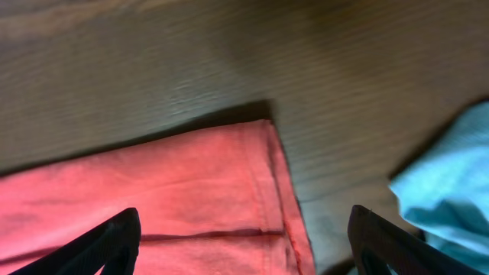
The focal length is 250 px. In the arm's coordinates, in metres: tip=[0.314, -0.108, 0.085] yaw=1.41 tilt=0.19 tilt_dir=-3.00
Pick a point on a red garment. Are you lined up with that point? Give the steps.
Red garment: pixel (202, 179)
Spot straight below the gripper: (250, 151)
Gap right in the image: about -0.037 m
Gap up in the image: about -0.024 m
Image right, in the arm's axes = (cos(yaw), sin(yaw)) = (cos(1.41), sin(1.41)) = (0.160, 0.987)
Image up, in the arm's axes = (-sin(yaw), cos(yaw)) = (-0.987, 0.160)
Move = gap right * image right + gap up * image up = -0.037 * (0.160, 0.987) + (-0.024) * (-0.987, 0.160) = (0.018, -0.040) m
Target = tip + move = (0.314, -0.108) + (0.018, -0.040) = (0.332, -0.148) m
Distance to move = sqrt(0.018^2 + (-0.040)^2) = 0.044 m
Lined up (within 0.02 m)? 0.044 >= 0.02, so no
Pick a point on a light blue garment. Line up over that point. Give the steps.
Light blue garment: pixel (440, 188)
Spot straight below the gripper: (250, 151)
Gap right in the image: about 0.136 m
Gap up in the image: about -0.021 m
Image right, in the arm's axes = (cos(yaw), sin(yaw)) = (cos(1.41), sin(1.41)) = (0.160, 0.987)
Image up, in the arm's axes = (-sin(yaw), cos(yaw)) = (-0.987, 0.160)
Move = gap right * image right + gap up * image up = 0.136 * (0.160, 0.987) + (-0.021) * (-0.987, 0.160) = (0.042, 0.131) m
Target = tip + move = (0.314, -0.108) + (0.042, 0.131) = (0.356, 0.023) m
Distance to move = sqrt(0.042^2 + 0.131^2) = 0.138 m
Lined up before the move (within 0.02 m)? 0.138 >= 0.02, so no
